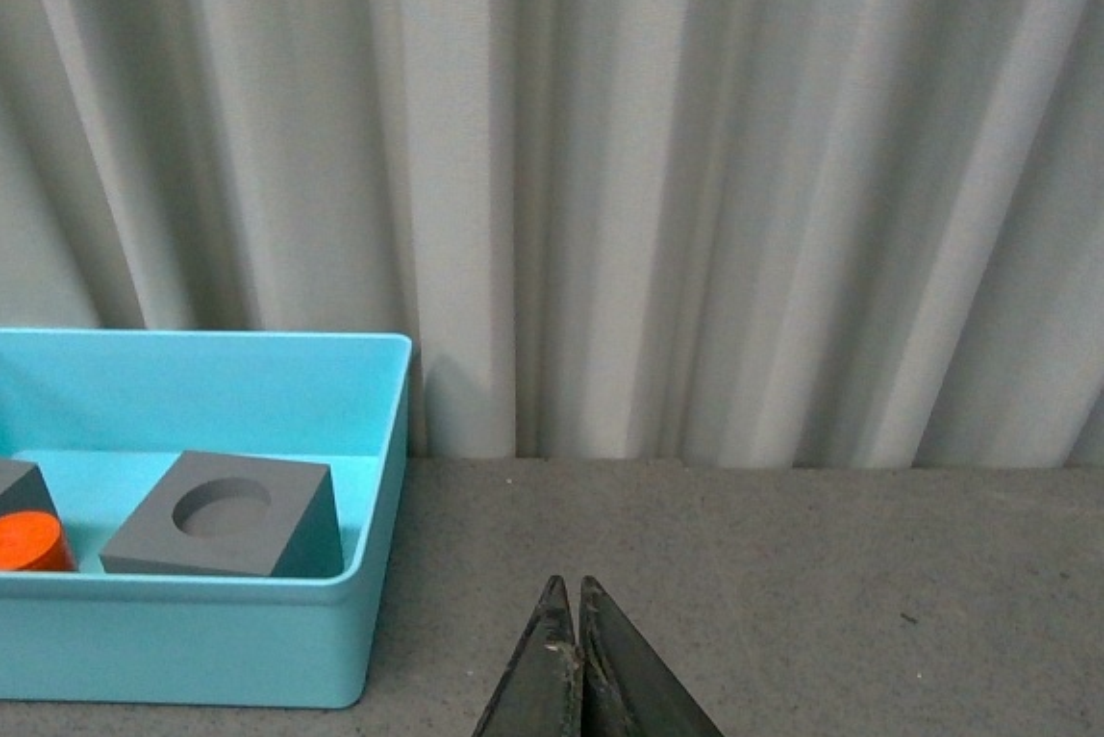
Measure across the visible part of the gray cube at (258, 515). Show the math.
Physical size ≈ 10.6 cm
Edge pixels: (134, 512), (336, 517)
Size in pixels = √((336 − 134)² + (517 − 512)²) = 202 px
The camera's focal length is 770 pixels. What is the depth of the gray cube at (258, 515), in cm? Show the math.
Depth = focal length × physical size / size in pixels = 770 × 10.6 / 202 = 40.4 cm
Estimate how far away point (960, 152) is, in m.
0.473
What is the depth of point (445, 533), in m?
0.511
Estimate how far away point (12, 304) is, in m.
0.529
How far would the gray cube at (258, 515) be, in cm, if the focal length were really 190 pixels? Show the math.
Depth = focal length × physical size / size in pixels = 190 × 10.6 / 202 = 10.0 cm
